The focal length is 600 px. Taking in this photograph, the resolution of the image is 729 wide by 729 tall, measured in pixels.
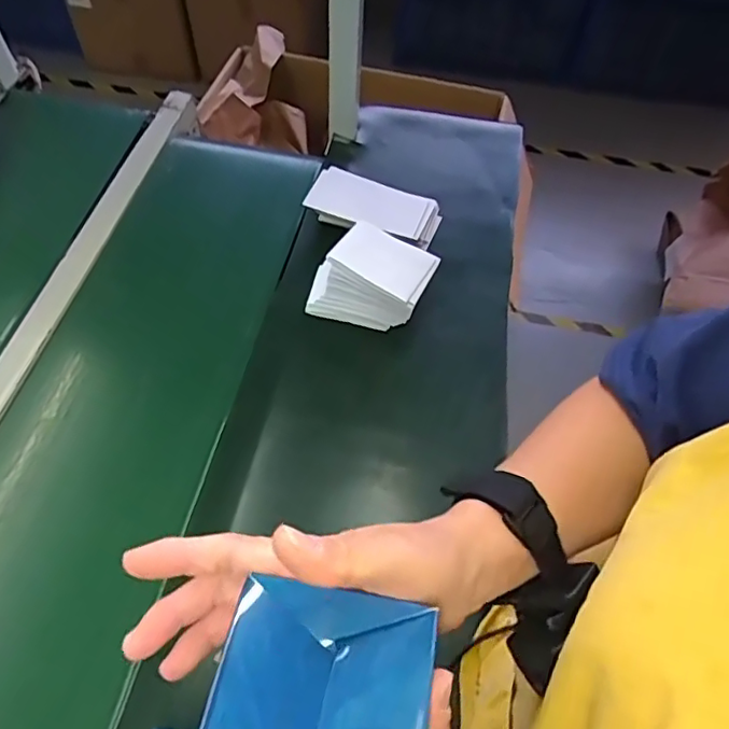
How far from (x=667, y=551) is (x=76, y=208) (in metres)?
0.964

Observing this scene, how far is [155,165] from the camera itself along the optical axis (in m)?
0.842

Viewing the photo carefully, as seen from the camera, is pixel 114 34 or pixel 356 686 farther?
pixel 114 34

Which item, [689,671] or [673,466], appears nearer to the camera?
[689,671]

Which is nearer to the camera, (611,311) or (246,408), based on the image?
(246,408)

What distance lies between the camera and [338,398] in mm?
705

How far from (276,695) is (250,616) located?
0.030 metres

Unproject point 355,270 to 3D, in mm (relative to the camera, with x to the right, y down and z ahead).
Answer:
(-9, -101, 642)

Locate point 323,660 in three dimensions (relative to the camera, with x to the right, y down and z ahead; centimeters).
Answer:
(-1.7, 11.9, 24.4)

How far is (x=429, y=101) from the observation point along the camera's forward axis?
1.364 metres

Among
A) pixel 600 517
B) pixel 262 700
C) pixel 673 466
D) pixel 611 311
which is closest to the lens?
pixel 262 700

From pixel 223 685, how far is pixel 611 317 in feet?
4.987

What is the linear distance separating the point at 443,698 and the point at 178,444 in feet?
1.650

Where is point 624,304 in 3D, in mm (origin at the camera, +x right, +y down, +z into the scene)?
(676, -158, 1571)

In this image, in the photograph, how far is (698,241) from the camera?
142.6 cm

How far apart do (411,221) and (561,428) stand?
0.528 meters

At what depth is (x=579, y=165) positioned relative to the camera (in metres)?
1.746

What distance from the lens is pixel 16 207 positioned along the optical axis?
0.909 m

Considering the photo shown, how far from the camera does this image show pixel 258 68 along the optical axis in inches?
49.55

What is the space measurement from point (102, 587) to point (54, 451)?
0.150m

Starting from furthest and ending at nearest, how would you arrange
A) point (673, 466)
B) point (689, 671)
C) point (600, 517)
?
point (600, 517) → point (673, 466) → point (689, 671)

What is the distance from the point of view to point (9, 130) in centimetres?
89.2

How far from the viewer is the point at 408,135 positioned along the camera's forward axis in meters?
0.913
